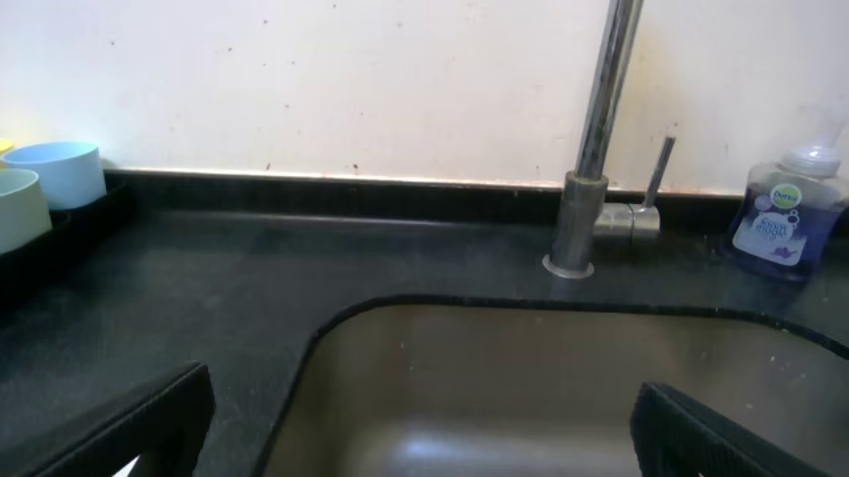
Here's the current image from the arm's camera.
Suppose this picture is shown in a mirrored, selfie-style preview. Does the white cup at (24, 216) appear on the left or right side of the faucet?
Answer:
right
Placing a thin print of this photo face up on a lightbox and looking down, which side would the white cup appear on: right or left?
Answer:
left
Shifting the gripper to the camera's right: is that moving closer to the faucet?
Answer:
yes
